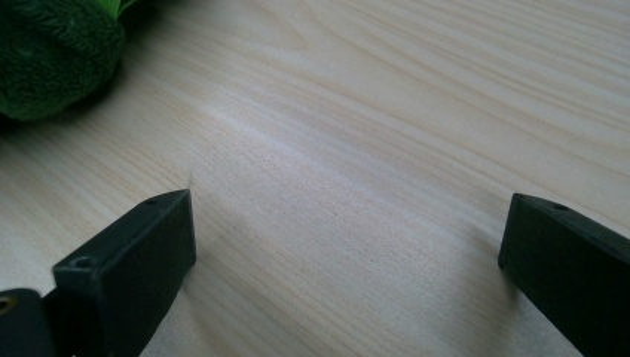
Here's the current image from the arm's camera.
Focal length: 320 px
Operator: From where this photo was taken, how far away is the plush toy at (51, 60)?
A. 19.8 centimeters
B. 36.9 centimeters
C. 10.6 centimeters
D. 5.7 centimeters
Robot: C
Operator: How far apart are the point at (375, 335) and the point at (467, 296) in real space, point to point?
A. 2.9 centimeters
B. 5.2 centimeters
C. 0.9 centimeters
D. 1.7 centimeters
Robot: A
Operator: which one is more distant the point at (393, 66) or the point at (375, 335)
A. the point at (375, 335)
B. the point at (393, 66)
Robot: B
